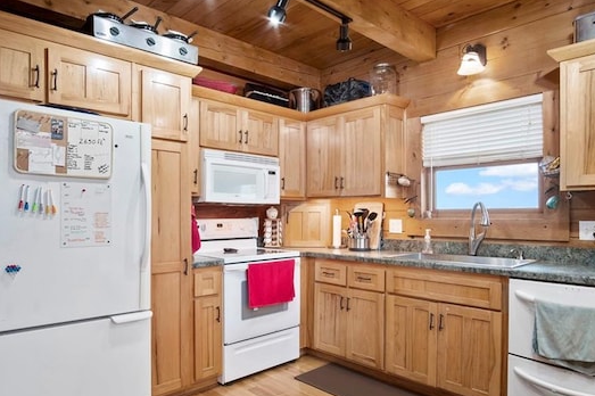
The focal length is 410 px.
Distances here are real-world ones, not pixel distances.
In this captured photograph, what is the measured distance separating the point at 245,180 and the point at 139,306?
140 cm

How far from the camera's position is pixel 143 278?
2.12m

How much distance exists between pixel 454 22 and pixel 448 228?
157cm

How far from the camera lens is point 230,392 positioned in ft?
8.79

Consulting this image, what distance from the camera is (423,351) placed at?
2644 mm

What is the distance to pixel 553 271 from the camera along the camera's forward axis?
7.31ft

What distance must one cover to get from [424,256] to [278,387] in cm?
146

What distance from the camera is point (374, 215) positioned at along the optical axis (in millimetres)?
3495

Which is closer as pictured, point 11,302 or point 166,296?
point 11,302

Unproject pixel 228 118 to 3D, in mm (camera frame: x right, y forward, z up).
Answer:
(-544, 3154, 614)

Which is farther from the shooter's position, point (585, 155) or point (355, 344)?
point (355, 344)

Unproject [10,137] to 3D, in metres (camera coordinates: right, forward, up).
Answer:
(-1.25, 1.71, 0.27)

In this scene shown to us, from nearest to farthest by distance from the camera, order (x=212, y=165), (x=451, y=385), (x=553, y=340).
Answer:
1. (x=553, y=340)
2. (x=451, y=385)
3. (x=212, y=165)

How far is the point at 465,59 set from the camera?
2975 millimetres

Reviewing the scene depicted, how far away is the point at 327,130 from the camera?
3614mm

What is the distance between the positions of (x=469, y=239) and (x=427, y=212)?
0.41 metres

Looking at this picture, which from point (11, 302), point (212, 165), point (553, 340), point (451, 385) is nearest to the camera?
point (11, 302)

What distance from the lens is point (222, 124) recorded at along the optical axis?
10.2 ft

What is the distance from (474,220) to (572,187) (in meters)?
0.73

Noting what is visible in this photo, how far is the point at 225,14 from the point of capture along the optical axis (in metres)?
2.99

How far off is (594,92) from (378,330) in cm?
192

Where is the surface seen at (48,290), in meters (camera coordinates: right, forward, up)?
(-1.14, 1.78, -0.42)

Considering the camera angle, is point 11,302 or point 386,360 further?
point 386,360
